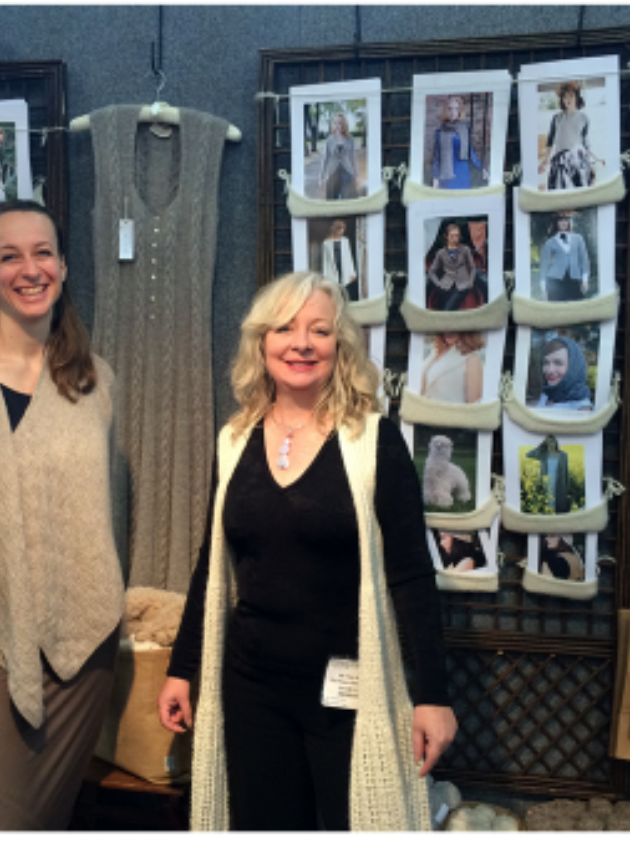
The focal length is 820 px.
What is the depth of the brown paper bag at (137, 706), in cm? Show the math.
Edge pixels: (150, 648), (150, 782)
Physical size: about 35.2 cm
Size in the image = 782 - 648 = 134 px
Distance = focal length * physical size / size in the image = 820 * 35.2 / 134 = 215.4 cm
